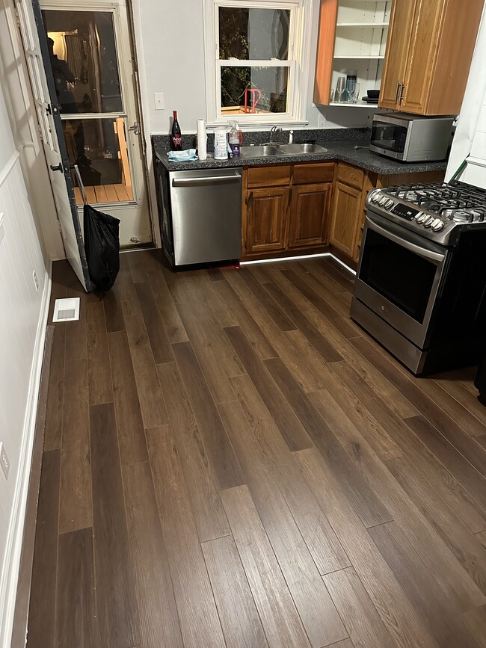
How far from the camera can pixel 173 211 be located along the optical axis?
11.5 ft

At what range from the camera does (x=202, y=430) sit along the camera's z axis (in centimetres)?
225

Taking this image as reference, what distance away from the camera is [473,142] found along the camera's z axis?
9.59 feet

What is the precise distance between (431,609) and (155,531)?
3.28 feet

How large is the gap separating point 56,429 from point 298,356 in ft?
4.64

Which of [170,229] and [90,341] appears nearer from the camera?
[90,341]

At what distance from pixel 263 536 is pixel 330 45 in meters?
3.71

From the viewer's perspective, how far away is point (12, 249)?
238cm

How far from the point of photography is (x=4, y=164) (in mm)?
2629

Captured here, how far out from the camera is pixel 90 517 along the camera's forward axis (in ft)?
5.94

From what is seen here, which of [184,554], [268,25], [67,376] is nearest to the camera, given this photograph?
[184,554]

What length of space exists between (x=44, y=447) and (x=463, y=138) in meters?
3.07

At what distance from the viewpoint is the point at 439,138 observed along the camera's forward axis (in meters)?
3.32

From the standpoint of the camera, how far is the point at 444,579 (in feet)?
5.33

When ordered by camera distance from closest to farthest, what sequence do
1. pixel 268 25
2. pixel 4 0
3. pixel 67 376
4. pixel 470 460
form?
pixel 470 460 < pixel 67 376 < pixel 4 0 < pixel 268 25

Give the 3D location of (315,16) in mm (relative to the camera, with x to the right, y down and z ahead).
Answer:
(601, -2534, 3797)

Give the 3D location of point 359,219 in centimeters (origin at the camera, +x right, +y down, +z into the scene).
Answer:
(91, -82, 360)

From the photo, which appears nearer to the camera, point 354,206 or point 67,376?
point 67,376

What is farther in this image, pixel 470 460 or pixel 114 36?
pixel 114 36

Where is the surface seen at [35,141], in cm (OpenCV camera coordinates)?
(-158, -139, 351)

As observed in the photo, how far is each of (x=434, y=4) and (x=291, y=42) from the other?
4.44 feet

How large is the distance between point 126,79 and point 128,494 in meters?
3.21

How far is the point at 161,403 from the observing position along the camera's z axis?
2416mm
